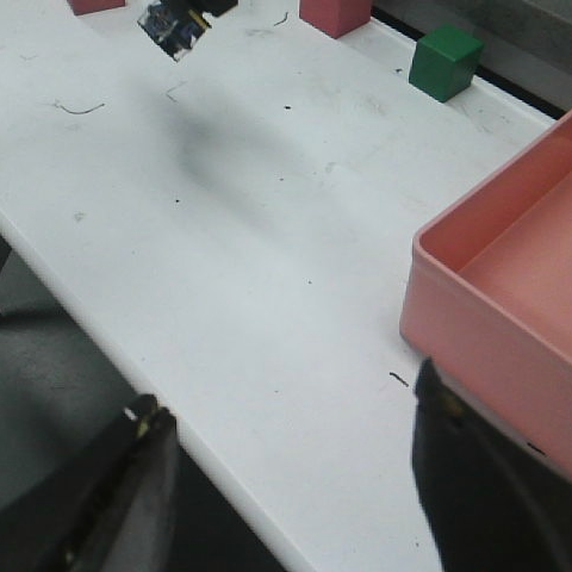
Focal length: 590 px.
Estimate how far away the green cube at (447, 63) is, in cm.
60.9
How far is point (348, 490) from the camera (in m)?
0.368
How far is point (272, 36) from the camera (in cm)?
66.4
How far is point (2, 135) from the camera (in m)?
0.543
